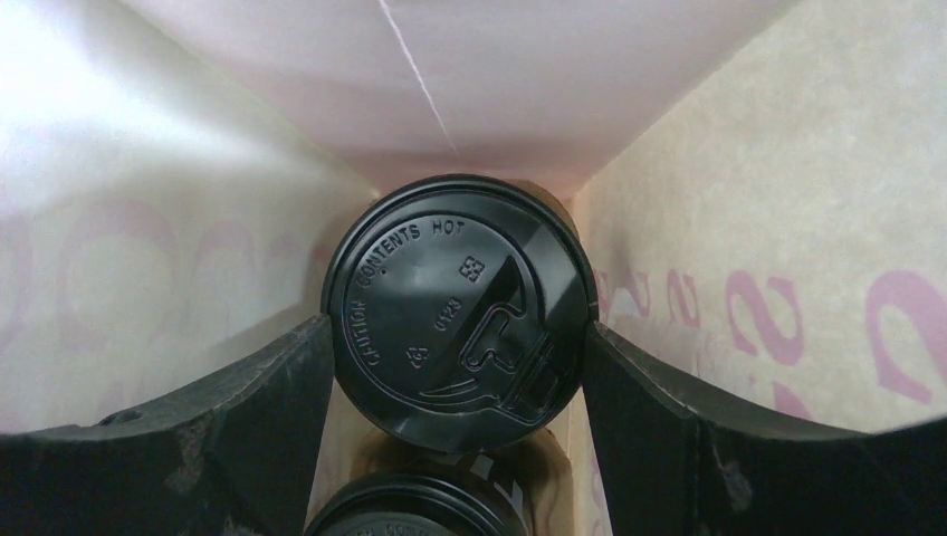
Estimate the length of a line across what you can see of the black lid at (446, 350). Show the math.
True size ≈ 8.4 cm
Edge pixels: (420, 445), (494, 179)
Size in the image = sqrt((494 - 420)^2 + (445 - 179)^2) = 276 px
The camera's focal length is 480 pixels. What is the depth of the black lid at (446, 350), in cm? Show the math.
Depth = focal length * true size / size in the image = 480 * 8.4 / 276 = 14.6 cm
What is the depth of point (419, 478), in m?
0.155
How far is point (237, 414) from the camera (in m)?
0.083
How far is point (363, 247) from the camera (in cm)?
14.4
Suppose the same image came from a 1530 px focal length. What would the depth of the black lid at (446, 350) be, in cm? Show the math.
Depth = focal length * true size / size in the image = 1530 * 8.4 / 276 = 46.6 cm
